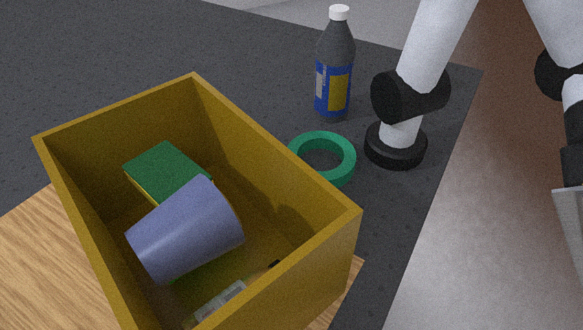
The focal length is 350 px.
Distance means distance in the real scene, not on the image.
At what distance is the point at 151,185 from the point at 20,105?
518 mm

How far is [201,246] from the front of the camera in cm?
31.9

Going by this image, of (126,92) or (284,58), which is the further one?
(284,58)

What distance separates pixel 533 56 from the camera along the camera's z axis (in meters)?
2.204

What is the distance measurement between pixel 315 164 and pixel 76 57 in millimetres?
667

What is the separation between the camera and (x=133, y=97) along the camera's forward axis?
42.3 centimetres

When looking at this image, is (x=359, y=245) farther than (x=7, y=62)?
No

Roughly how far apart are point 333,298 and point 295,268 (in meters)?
0.158

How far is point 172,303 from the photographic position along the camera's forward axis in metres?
0.415

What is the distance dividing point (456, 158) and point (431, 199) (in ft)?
3.958

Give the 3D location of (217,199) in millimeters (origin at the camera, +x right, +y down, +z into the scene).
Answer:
(-70, 33, 325)

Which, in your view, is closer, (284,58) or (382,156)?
(382,156)

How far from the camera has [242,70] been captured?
0.779 metres

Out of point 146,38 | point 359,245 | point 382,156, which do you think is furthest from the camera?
point 146,38

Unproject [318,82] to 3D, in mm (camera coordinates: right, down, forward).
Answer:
(47, -142, 599)

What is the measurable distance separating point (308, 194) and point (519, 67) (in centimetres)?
232.9

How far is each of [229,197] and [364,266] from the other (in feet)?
0.720

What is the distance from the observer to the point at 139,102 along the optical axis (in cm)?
42.5

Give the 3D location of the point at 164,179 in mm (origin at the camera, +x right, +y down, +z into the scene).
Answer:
(-147, 17, 399)

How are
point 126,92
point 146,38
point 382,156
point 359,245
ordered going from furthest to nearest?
point 146,38 > point 126,92 > point 382,156 > point 359,245

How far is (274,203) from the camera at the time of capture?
439mm

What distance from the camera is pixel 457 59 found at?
219.0cm

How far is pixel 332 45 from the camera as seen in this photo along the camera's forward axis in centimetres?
54.2
